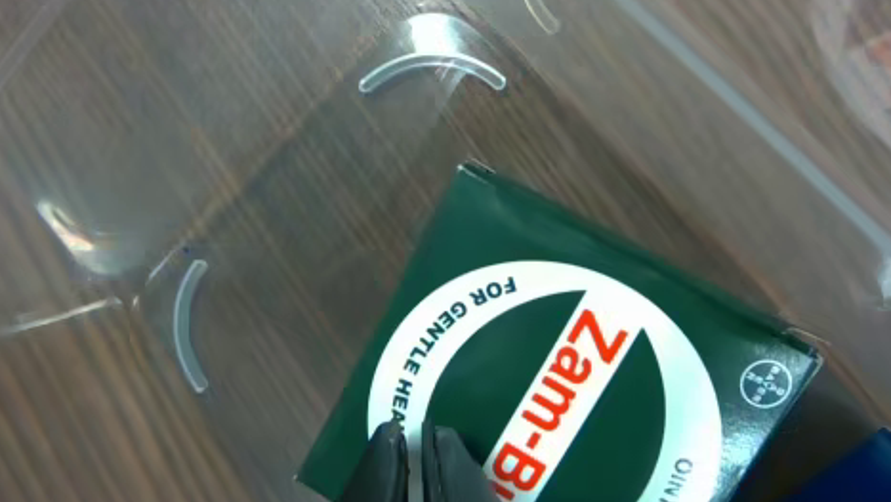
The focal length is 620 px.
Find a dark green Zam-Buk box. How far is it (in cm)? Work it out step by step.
Position in the image: (611, 380)
Endpoints: (382, 322), (725, 501)
Size in pixels = sqrt((725 - 382)^2 + (501 - 322)^2) = 387 px
Physical size ≈ 5.9 cm
Distance = focal length * physical size / size in pixels = 620 * 5.9 / 387 = 9.5 cm
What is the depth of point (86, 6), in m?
0.151
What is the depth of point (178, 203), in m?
0.147
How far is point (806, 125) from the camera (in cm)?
11.7
